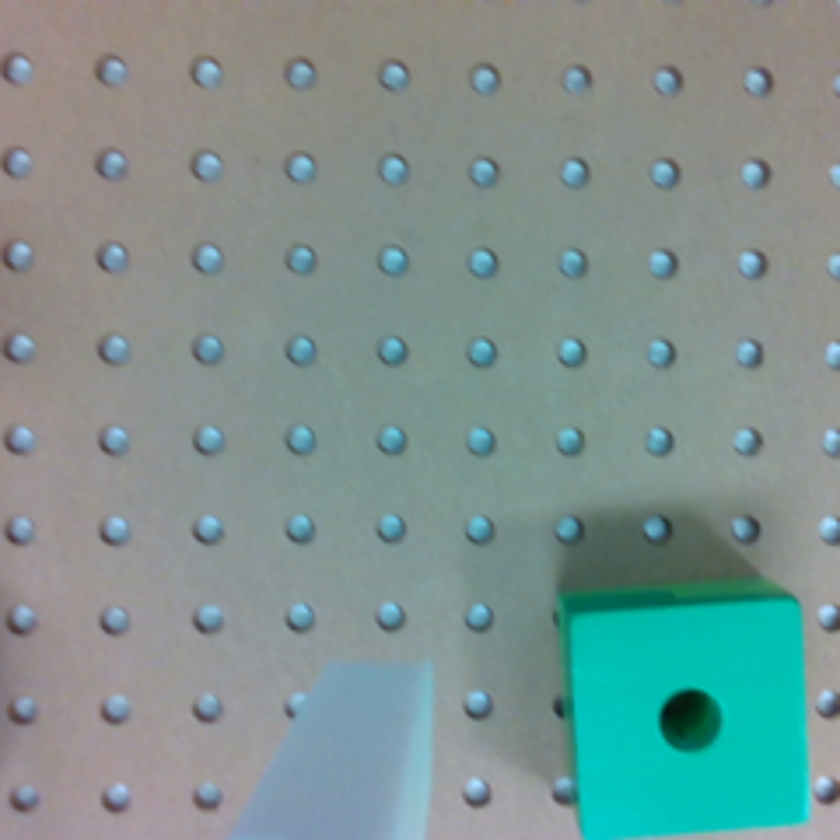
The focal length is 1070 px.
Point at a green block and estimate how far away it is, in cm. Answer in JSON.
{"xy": [687, 673], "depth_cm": 26.7}
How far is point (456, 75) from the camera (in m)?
0.29
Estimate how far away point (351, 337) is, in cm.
29.1
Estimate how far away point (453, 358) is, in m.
0.29
